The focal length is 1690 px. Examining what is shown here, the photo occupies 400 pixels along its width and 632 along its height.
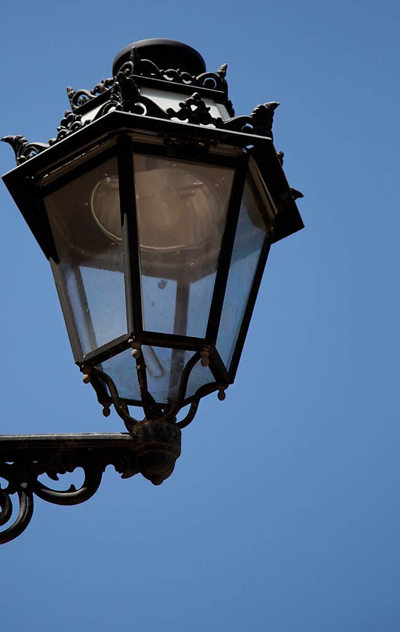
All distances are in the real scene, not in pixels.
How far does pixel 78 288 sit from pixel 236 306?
1.66 ft

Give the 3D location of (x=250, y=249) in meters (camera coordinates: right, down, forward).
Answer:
(0.17, -0.22, 5.59)

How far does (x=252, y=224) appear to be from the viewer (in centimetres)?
561

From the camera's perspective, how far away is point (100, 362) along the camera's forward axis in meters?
5.01

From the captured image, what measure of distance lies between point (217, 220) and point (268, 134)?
0.41 m

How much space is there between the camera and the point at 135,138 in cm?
516

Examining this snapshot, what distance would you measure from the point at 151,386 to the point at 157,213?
1.77 feet

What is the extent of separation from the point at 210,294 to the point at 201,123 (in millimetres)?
633

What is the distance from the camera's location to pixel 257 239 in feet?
18.7

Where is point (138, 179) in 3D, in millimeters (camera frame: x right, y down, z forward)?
(-187, -419, 5174)

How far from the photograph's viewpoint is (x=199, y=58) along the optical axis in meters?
6.37

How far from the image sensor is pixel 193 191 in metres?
5.28

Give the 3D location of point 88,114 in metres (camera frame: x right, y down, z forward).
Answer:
(-0.37, -0.67, 5.65)

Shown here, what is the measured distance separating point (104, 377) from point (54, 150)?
81 cm

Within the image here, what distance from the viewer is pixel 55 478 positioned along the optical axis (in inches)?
211

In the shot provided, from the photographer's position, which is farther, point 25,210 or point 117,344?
point 25,210

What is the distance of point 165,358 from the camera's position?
16.5 feet

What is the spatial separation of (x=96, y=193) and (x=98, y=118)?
0.27m

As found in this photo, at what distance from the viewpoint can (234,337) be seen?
5.39 metres
